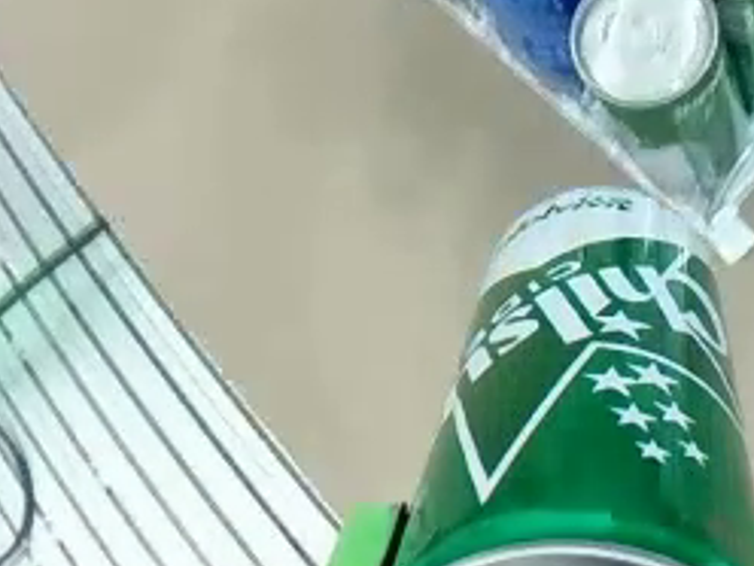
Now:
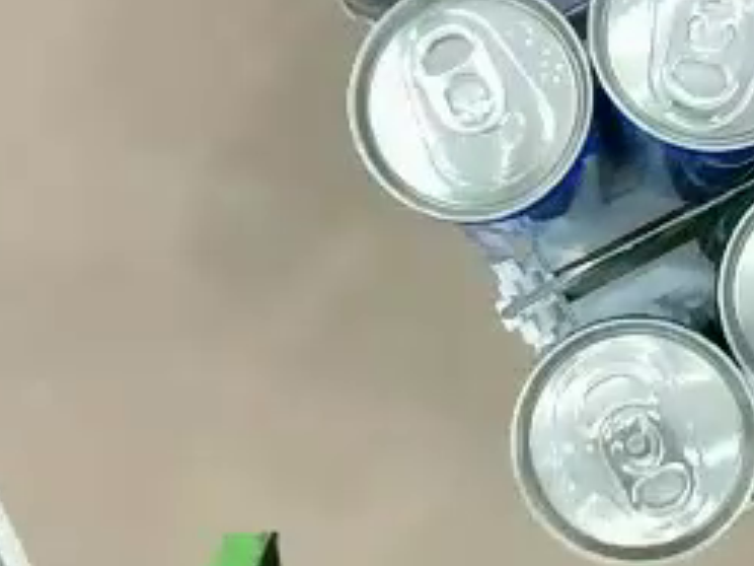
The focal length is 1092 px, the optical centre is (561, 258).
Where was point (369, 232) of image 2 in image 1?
[486, 137]
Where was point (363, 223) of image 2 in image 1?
[480, 133]
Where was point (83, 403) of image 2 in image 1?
[315, 330]
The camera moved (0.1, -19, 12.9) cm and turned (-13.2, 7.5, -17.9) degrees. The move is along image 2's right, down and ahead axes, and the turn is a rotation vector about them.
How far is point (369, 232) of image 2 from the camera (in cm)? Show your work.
Same point in image 1: (486, 137)
Lens distortion: small
Corrected for the turn = (486, 137) rotated by (13.2, -7.5, 17.9) degrees = (419, -172)
Disparity in y = -172 - 232 = -404 px
Pixels from centre = -172 - 258 = -430 px
Depth = (focal length × move down - pixels from centre × move ahead) / disparity = (1092 × (-19) - (-430) × 12.9) / (-404) = (-20748 - (-5547)) / (-404) = -15201 / (-404) = 37.6 cm
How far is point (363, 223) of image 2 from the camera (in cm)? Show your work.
Same point in image 1: (480, 133)
Lens distortion: small
Corrected for the turn = (480, 133) rotated by (13.2, -7.5, 17.9) degrees = (414, -178)
Disparity in y = -178 - 223 = -401 px
Pixels from centre = -178 - 258 = -436 px
Depth = (focal length × move down - pixels from centre × move ahead) / disparity = (1092 × (-19) - (-436) × 12.9) / (-401) = (-20748 - (-5624.4)) / (-401) = -15123.6 / (-401) = 37.7 cm
